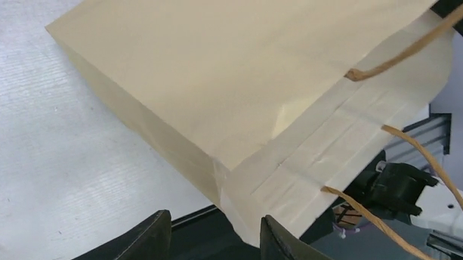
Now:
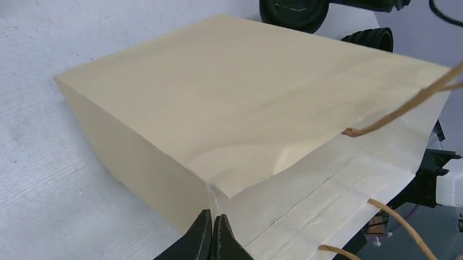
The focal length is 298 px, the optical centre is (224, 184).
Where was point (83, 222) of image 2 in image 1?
[53, 140]
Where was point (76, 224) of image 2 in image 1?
[46, 140]
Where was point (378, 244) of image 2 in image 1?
[343, 236]
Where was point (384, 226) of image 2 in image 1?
[354, 221]
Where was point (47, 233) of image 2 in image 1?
[15, 142]
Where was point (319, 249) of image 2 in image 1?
moved
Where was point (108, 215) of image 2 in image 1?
[80, 139]
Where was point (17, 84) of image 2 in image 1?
out of view
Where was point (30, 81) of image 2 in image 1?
out of view
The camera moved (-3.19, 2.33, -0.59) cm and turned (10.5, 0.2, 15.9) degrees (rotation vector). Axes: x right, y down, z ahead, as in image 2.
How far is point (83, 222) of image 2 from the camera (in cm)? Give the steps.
Same point in image 1: (53, 140)
Lens distortion: small
With the camera's turn undone = (53, 140) rotated by (-10.5, -0.2, -15.9) degrees = (53, 243)
Shift in x = 53 - 83 = -30 px
Pixels from centre = 53 - 224 = -171 px
Depth = (focal length * move right - pixels from centre * move ahead) / shift = (298 * (-3.19) - (-171) * (-0.59)) / (-30) = (-950.62 - 100.89) / (-30) = -1051.51 / (-30) = 35.1 cm
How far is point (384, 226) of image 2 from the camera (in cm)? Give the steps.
Same point in image 1: (354, 221)
Lens distortion: small
With the camera's turn undone = (354, 221) rotated by (-10.5, -0.2, -15.9) degrees = (369, 239)
Shift in x = 369 - 384 = -15 px
Pixels from centre = 369 - 224 = 145 px
Depth = (focal length * move right - pixels from centre * move ahead) / shift = (298 * (-3.19) - 145 * (-0.59)) / (-15) = (-950.62 - (-85.55)) / (-15) = -865.07 / (-15) = 57.7 cm
